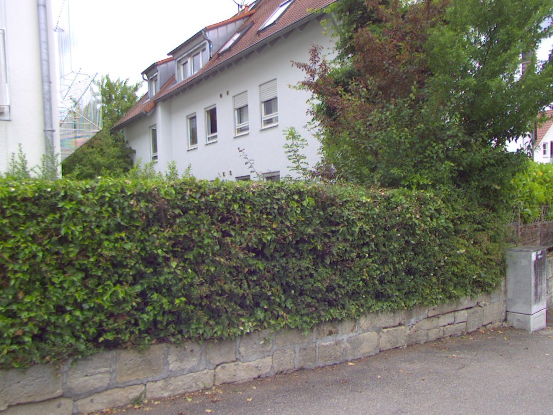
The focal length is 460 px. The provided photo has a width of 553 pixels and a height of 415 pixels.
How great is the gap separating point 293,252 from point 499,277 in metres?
3.80

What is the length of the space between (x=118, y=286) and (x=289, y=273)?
1535 mm

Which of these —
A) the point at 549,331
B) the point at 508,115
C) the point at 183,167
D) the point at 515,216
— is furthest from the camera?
the point at 183,167

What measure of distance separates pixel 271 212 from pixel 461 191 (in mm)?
3123

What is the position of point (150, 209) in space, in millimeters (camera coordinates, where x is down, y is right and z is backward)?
(16, -925, -3293)

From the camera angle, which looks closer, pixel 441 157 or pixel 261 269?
pixel 261 269

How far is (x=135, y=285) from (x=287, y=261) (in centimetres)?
141

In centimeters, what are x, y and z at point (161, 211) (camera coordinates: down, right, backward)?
(3, -86, -332)

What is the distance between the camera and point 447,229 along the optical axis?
5565mm

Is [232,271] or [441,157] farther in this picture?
[441,157]

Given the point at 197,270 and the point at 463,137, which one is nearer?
the point at 197,270

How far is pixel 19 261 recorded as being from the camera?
9.36 feet

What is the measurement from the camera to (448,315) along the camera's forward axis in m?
5.65

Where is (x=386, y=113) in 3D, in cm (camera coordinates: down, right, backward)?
(-108, 130, -561)

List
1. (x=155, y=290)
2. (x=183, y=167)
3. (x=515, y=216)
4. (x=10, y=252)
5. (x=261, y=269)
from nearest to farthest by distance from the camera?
(x=10, y=252) < (x=155, y=290) < (x=261, y=269) < (x=515, y=216) < (x=183, y=167)

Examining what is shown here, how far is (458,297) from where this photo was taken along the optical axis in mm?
5816

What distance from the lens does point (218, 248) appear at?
367 centimetres

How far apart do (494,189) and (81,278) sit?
545cm

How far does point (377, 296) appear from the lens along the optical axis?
4921 millimetres

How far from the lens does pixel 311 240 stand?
4.32 meters

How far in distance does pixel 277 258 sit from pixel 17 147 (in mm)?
3581

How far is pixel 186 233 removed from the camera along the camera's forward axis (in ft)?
11.2

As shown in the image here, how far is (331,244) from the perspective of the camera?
4422 mm
